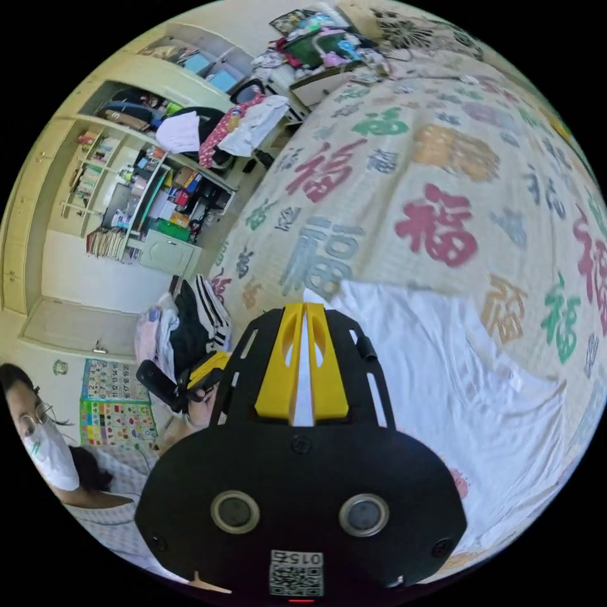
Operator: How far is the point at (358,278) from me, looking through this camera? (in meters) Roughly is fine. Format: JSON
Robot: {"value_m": 0.28}
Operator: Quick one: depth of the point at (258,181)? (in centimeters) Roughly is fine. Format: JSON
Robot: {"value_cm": 146}
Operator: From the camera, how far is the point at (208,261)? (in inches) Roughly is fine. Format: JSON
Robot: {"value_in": 68}
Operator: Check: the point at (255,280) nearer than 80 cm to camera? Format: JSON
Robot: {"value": true}
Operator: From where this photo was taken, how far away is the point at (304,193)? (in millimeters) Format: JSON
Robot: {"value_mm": 394}
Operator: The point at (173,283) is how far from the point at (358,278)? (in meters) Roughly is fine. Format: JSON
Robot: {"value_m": 2.57}
